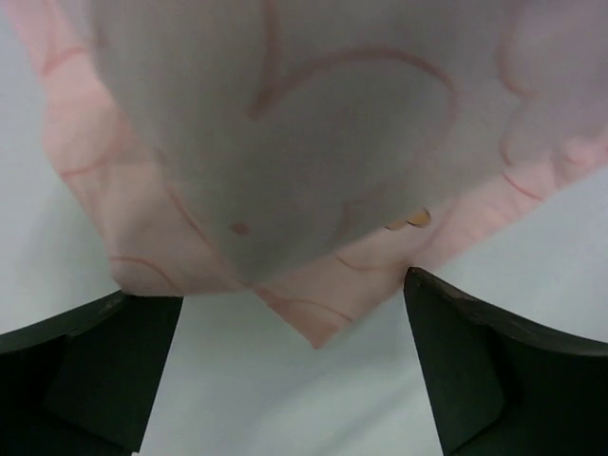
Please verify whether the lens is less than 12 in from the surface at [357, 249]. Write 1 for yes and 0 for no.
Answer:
1
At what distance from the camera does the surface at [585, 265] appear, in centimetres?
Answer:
approximately 14.8 cm
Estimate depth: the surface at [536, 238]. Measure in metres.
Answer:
approximately 0.144 m
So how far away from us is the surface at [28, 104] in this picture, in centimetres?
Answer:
approximately 11.7 cm
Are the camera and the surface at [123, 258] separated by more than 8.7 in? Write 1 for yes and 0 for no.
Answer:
0
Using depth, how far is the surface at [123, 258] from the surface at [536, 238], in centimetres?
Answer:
approximately 15.0 cm
